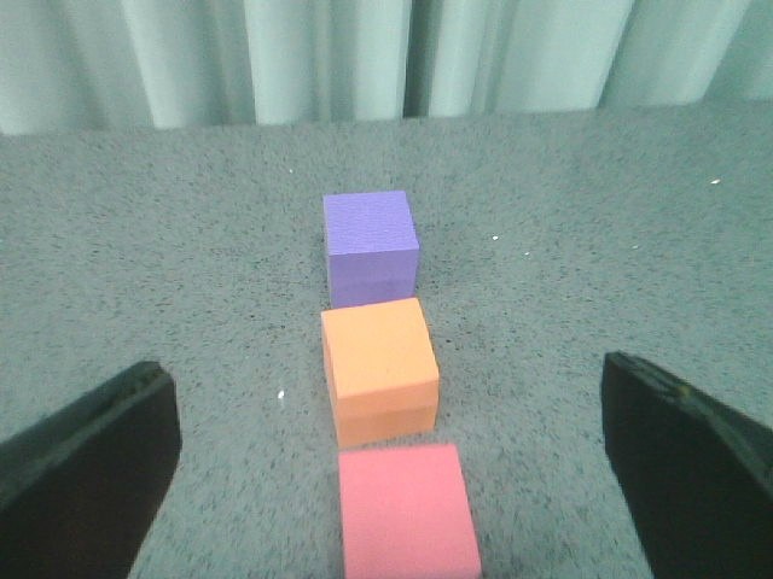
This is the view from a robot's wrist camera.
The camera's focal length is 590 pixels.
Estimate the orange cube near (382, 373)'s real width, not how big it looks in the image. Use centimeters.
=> 6.1 centimeters
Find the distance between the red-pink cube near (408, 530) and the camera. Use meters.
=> 0.268 meters
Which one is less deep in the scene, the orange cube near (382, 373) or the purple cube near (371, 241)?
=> The orange cube
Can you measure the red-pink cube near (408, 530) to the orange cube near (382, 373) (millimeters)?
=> 83 millimeters
